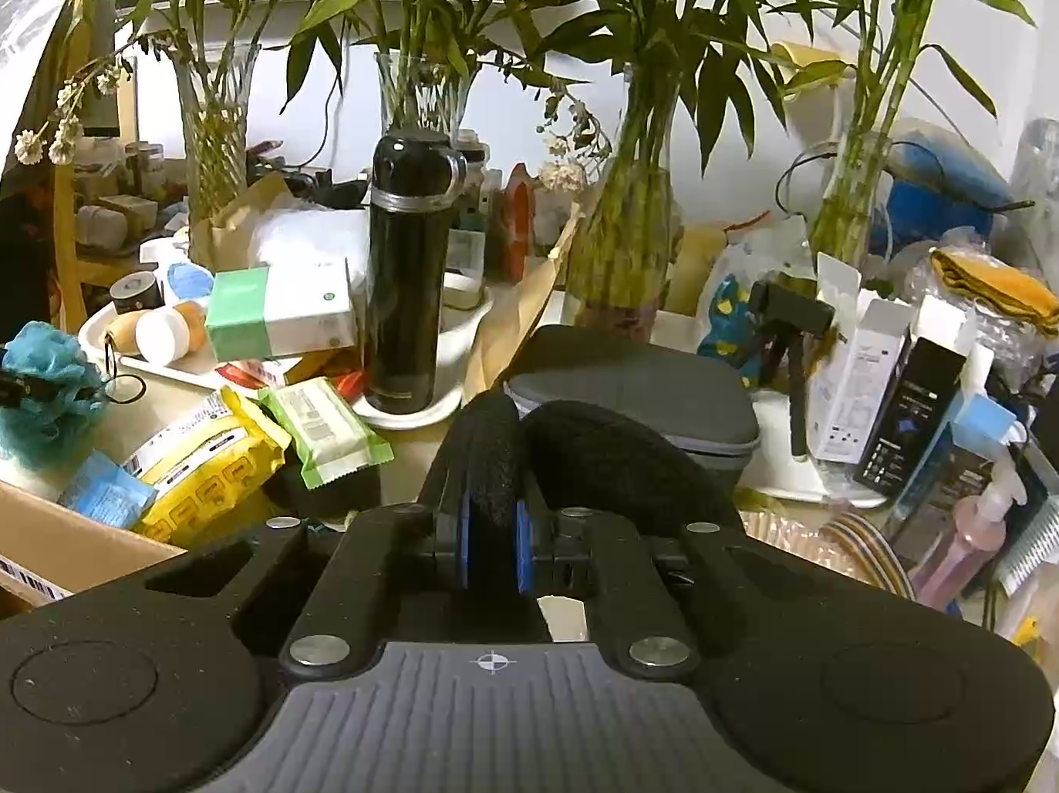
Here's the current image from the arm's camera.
1. To correct an aim that landed on the black flask at column 416, row 168 when the yellow pack at column 201, row 464 was the target, which way in the image should it move, right or left?
Left.
2. If rows were numbered upward starting from the bottom edge, which of the green-and-white wipes pack at column 335, row 443 or the black flask at column 416, row 168 would be in a higher-numbered row?
The black flask.
3. Which sits closer to the frame's left border: the yellow pack at column 201, row 464 or the black flask at column 416, row 168?
The yellow pack.
